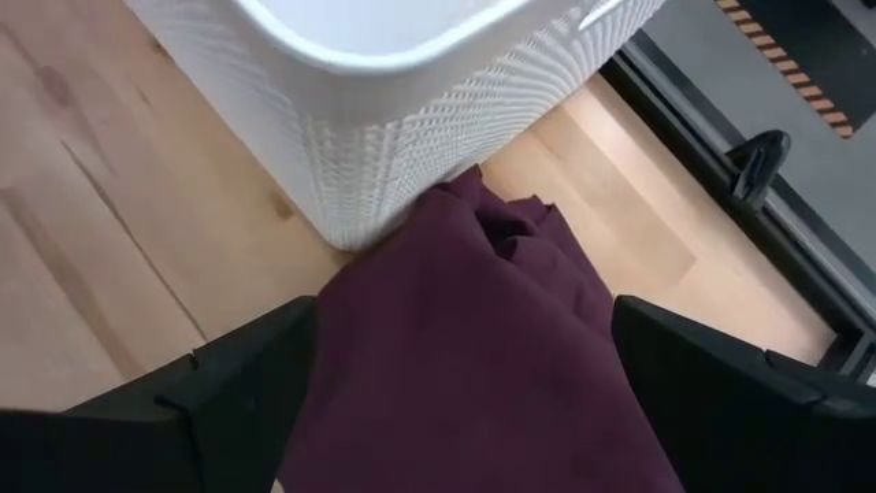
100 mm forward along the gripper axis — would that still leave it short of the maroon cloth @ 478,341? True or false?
False
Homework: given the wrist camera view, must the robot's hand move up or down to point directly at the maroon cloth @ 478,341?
Down
